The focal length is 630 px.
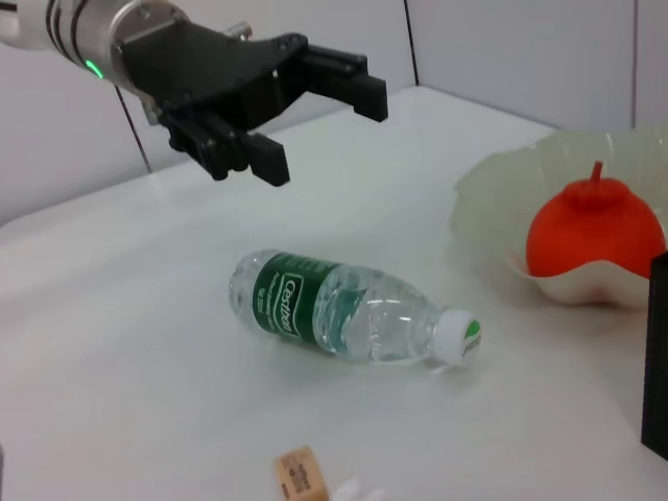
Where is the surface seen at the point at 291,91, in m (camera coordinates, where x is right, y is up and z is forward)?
(-0.026, 0.086, 0.338)

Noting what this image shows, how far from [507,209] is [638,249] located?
125mm

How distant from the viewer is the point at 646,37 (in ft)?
1.73

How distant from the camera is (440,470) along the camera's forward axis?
1.091ft

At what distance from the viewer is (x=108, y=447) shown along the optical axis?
398 millimetres

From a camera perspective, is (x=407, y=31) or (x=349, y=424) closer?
(x=349, y=424)

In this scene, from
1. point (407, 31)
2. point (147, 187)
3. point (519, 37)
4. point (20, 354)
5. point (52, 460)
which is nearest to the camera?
point (52, 460)

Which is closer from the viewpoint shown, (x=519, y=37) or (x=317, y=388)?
(x=317, y=388)

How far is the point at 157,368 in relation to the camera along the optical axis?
458 millimetres

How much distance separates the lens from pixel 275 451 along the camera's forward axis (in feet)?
1.20

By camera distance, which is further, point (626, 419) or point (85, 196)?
point (85, 196)

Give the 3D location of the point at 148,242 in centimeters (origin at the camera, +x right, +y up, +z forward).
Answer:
(-19.6, 1.0, 64.7)

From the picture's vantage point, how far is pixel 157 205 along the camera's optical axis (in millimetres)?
729

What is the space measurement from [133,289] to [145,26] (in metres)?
0.28

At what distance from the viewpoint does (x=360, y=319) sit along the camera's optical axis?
38.8 centimetres

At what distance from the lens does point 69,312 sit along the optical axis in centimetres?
55.5

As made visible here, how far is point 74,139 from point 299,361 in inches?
20.29

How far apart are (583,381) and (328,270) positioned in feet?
0.55

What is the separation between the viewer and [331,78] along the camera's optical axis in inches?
13.17

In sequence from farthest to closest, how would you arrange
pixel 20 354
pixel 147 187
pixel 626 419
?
pixel 147 187, pixel 20 354, pixel 626 419

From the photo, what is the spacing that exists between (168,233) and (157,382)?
0.24m

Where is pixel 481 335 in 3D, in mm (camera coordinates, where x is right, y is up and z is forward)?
(93, -55, 419)

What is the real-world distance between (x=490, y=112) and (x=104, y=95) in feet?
1.55
